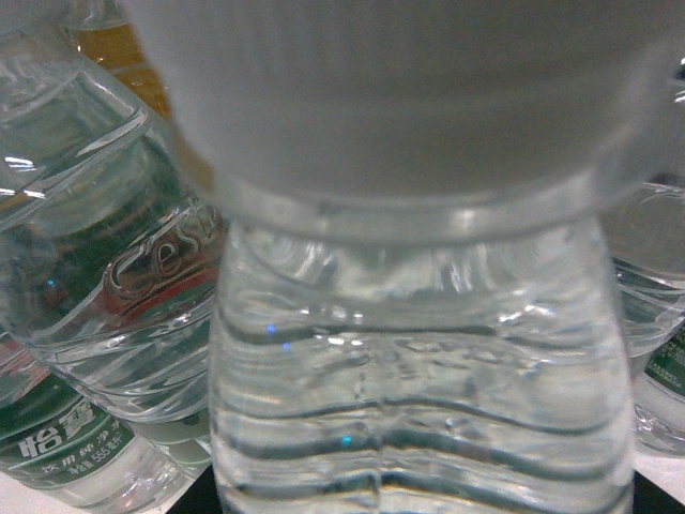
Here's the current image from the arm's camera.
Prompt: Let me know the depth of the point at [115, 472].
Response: 171 millimeters.

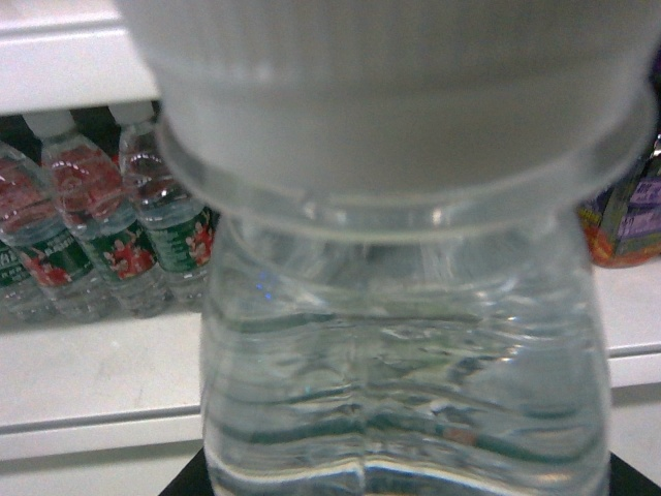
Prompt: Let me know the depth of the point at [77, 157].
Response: 338 millimeters.

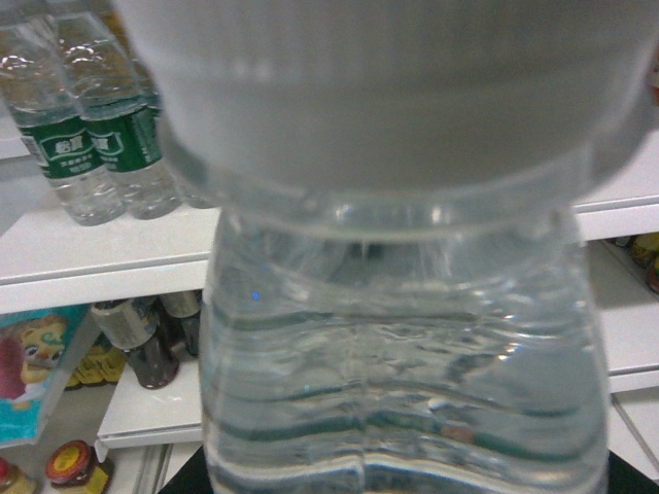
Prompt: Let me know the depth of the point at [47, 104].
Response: 387 millimeters.

